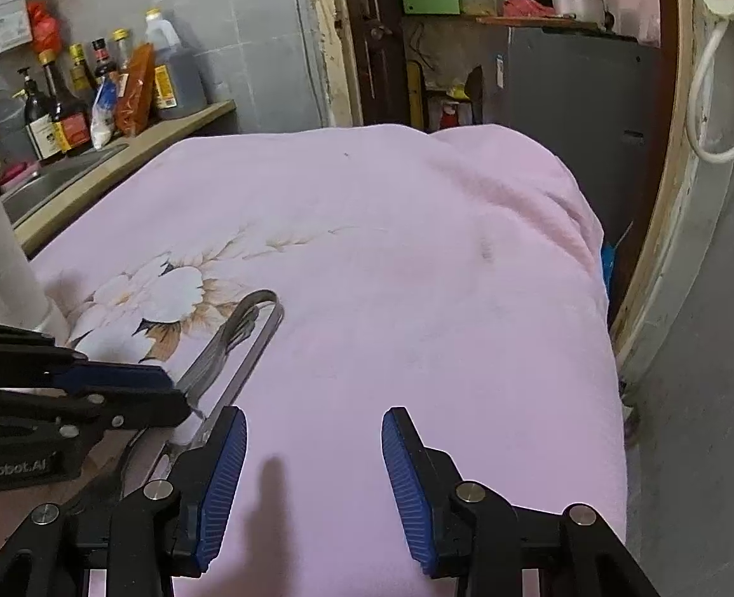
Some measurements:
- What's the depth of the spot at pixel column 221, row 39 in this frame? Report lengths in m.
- ~0.629 m
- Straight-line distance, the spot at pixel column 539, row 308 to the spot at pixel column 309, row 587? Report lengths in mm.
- ~164 mm
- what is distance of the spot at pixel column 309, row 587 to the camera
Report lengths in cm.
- ~10.2 cm
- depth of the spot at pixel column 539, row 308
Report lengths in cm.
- ~19.0 cm
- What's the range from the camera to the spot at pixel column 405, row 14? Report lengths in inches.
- ~56.3 in
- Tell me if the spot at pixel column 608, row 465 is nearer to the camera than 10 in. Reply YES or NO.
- YES
